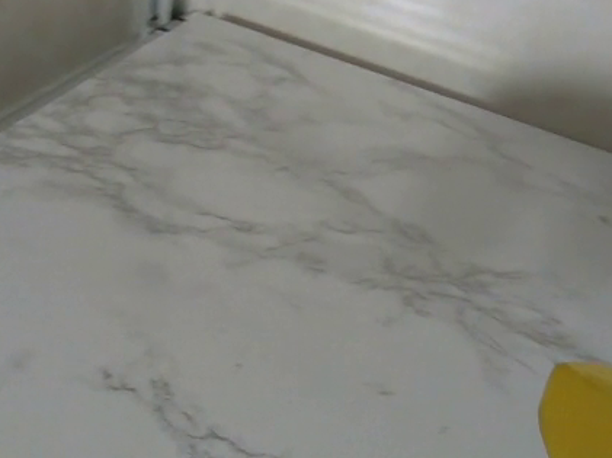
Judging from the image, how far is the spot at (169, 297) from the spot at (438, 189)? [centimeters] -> Best guess: 18.1 centimeters.
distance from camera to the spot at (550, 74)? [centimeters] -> Around 44.7 centimeters.
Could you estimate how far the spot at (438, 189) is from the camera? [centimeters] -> I'd estimate 34.9 centimeters.
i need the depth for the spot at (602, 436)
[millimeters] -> Roughly 85 millimeters.
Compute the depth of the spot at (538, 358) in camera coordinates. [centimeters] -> Roughly 26.6 centimeters from the viewpoint.
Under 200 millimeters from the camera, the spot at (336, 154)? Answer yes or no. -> No.
